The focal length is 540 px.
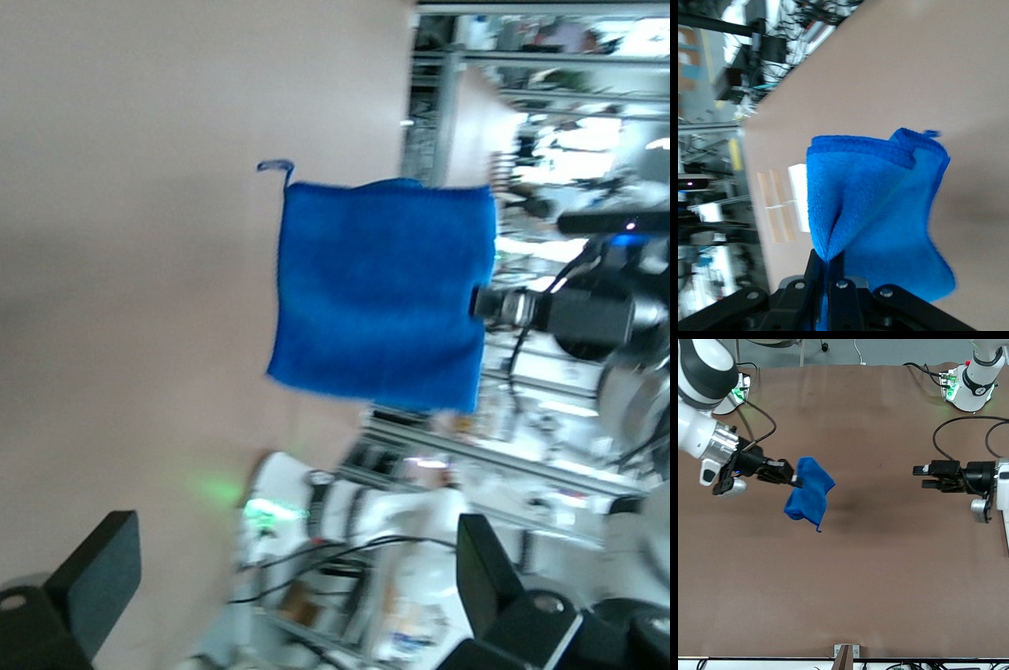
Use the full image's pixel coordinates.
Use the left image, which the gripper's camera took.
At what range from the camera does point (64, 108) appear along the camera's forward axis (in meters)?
0.49

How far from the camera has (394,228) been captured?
40.2 centimetres

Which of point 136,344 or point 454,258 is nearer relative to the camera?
point 454,258

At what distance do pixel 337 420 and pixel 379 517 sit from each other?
469 millimetres

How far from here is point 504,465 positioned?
1688mm

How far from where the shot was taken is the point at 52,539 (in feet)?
1.87

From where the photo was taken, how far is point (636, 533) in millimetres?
701

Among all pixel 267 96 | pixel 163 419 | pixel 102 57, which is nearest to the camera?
pixel 102 57

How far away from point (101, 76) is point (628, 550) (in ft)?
2.73

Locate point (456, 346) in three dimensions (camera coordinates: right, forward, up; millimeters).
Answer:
(90, 397, -9)

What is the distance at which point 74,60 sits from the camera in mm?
488

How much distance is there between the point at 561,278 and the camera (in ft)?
1.42

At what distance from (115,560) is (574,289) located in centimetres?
37.1

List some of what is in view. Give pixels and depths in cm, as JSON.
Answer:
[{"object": "towel", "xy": [384, 294], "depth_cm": 40.6}]

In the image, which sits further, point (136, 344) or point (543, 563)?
point (543, 563)

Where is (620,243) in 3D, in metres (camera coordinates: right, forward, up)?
(0.235, 0.445, 0.075)

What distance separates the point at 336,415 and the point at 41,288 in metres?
0.96

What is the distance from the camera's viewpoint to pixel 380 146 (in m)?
1.30
